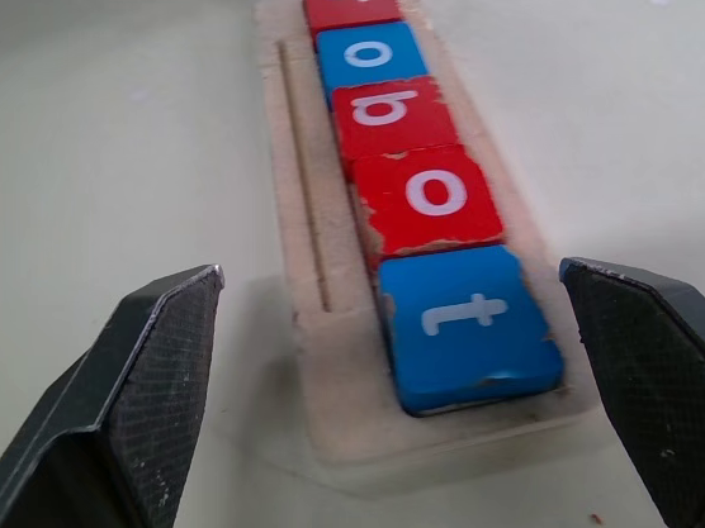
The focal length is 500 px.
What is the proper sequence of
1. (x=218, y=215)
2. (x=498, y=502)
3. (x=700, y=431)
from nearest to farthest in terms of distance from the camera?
1. (x=700, y=431)
2. (x=498, y=502)
3. (x=218, y=215)

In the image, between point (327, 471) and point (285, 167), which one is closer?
point (327, 471)

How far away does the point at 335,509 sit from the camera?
9.0 centimetres

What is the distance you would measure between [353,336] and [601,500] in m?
0.053

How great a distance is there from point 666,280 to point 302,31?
13.7cm

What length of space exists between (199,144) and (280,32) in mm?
53

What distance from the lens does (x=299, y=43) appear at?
16.2cm

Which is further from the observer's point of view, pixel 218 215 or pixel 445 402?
pixel 218 215

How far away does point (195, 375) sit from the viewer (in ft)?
0.274

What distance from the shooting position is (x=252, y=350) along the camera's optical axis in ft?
0.356

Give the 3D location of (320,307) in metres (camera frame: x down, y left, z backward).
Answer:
(0.009, 0.007, -0.110)

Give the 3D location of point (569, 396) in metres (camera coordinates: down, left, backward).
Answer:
(0.025, -0.041, -0.094)

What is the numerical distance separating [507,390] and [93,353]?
0.223 feet

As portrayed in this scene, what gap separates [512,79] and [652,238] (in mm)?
67

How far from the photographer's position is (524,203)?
124 millimetres

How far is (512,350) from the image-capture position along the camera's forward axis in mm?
93

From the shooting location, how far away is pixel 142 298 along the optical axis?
7.4 cm

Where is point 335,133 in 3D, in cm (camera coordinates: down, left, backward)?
(-3.6, 0.5, -13.7)

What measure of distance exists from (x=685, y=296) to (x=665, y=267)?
0.146 feet

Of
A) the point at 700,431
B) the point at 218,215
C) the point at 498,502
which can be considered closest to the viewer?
the point at 700,431

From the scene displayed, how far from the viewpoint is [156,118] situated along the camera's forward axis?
6.09 inches

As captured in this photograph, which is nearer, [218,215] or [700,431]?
[700,431]

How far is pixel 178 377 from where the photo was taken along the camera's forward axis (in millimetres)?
75
